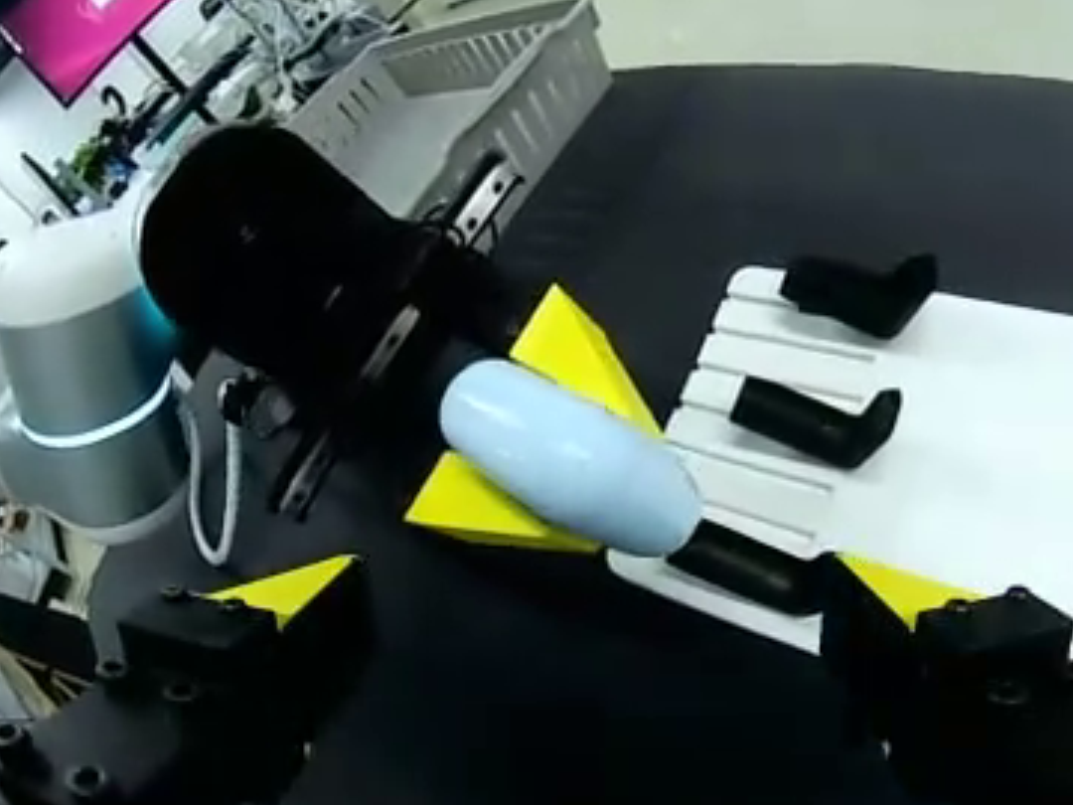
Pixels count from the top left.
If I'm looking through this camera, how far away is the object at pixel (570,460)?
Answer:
10.7cm from the camera.
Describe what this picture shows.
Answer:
A robot arm with yellow-tipped gripper fingers holds a smooth, pale blue rounded object over a dark table, near a white rack with black pegs and a grey basket, with another pair of yellow-tipped fingers in the foreground.
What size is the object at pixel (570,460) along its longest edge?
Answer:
5.4cm or so.
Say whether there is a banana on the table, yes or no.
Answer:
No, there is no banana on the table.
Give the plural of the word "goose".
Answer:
The plural of "goose" is "geese".
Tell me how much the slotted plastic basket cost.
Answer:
Can't tell from the photo.
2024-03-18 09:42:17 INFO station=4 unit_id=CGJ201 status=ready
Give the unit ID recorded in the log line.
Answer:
The unit ID is CGJ201.
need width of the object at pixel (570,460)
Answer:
Around 2.3cm across.
